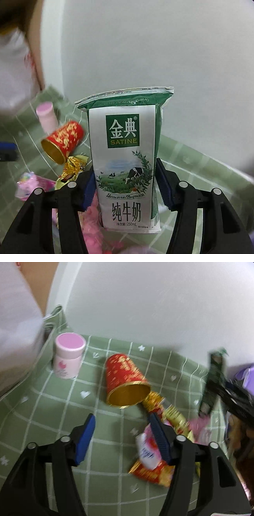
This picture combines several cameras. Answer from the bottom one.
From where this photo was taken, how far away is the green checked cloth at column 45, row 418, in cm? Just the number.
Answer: 14.0
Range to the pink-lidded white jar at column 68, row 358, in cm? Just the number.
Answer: 16.2
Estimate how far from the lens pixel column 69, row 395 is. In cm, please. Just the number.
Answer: 18.0
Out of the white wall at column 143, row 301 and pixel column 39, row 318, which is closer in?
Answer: pixel column 39, row 318
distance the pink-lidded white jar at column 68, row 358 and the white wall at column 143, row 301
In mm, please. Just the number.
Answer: 176
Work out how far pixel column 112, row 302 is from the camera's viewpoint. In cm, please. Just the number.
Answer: 19.1
